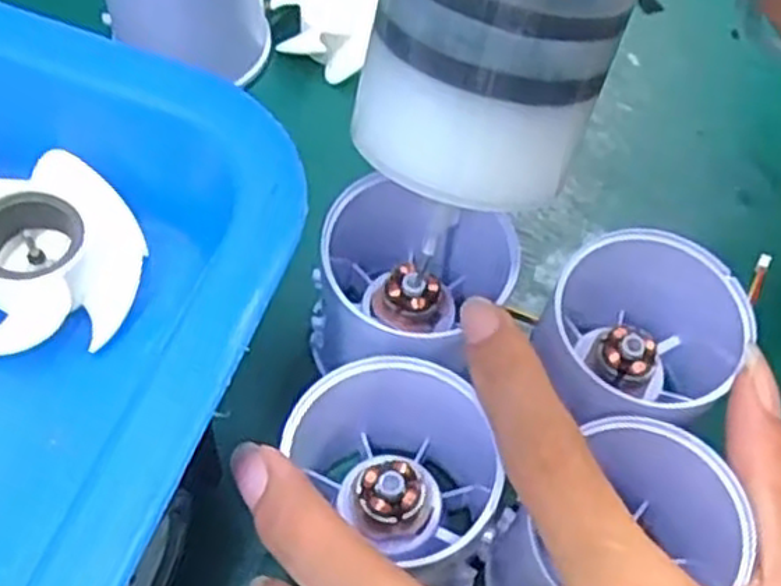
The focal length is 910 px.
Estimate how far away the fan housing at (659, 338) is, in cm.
24.9
